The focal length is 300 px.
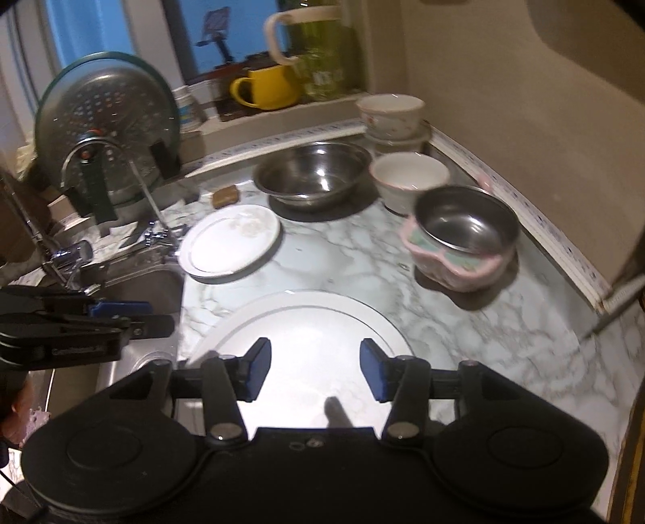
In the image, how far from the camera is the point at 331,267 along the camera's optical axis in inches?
14.36

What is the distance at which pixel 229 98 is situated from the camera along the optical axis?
0.46 m

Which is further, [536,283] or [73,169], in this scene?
[73,169]

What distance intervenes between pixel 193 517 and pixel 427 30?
56.1 cm

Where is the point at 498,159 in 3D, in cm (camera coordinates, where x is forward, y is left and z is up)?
(32.5, -24.4, 15.2)

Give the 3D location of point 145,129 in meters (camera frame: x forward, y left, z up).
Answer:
(0.422, 0.298, 0.253)

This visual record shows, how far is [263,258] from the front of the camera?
0.40 meters

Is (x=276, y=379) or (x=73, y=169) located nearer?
(x=276, y=379)

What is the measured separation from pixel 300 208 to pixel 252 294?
157mm

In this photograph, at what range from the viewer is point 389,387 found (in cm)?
9.4

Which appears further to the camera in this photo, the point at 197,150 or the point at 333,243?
the point at 197,150

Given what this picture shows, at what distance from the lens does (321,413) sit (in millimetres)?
231

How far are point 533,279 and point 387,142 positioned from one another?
0.30m

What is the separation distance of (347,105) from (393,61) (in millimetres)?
126

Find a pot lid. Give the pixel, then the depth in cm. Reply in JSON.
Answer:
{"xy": [105, 117], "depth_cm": 38.3}

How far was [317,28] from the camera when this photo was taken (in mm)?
386

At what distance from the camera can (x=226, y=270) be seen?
384 mm

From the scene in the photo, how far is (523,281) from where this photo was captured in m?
0.30
